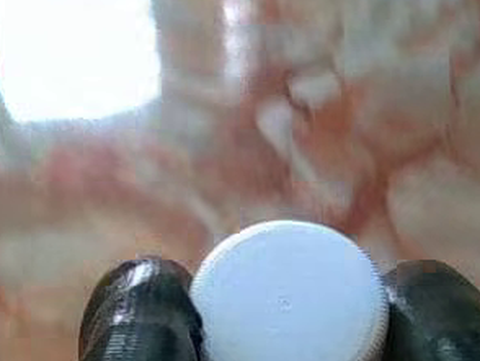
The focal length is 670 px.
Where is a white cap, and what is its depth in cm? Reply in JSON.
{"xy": [289, 296], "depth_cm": 9.5}
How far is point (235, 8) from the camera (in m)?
0.384
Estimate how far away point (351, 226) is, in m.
0.295
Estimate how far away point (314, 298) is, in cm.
9.5
